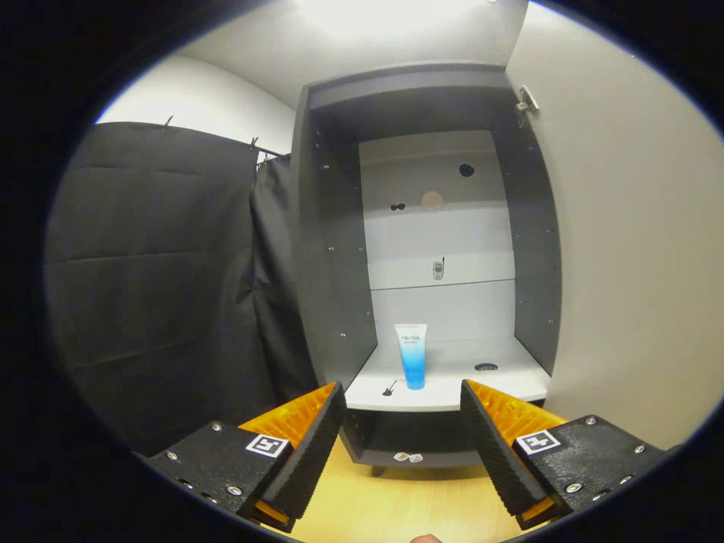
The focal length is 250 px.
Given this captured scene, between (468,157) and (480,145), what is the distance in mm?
52

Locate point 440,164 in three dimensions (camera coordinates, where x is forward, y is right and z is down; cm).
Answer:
(50.7, 17.2, -29.2)

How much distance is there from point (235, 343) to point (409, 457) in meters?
0.767

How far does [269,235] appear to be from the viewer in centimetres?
93.4

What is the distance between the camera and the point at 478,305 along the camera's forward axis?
19.27 inches

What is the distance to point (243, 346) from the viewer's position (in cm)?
85.5

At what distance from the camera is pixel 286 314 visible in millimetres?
905

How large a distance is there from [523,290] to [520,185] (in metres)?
0.234

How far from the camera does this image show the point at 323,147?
37.1 cm

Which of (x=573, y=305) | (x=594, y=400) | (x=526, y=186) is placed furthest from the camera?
(x=526, y=186)

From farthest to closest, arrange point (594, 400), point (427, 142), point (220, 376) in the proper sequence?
point (220, 376) > point (427, 142) > point (594, 400)

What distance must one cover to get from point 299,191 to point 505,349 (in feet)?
1.593

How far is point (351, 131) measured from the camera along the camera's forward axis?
0.479m

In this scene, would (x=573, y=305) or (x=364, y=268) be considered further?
(x=364, y=268)

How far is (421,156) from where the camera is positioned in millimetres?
521

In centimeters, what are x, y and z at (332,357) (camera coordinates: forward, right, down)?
(33.7, -4.7, 14.2)

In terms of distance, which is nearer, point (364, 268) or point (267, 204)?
point (364, 268)

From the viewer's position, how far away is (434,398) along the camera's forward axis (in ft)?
0.973

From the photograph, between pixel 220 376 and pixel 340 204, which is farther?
pixel 220 376

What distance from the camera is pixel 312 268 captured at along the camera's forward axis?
1.061ft

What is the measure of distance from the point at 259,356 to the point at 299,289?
0.782 meters

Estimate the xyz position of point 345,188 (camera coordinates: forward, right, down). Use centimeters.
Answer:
(45.8, -3.8, -18.6)

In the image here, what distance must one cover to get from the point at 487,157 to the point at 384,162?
249 millimetres
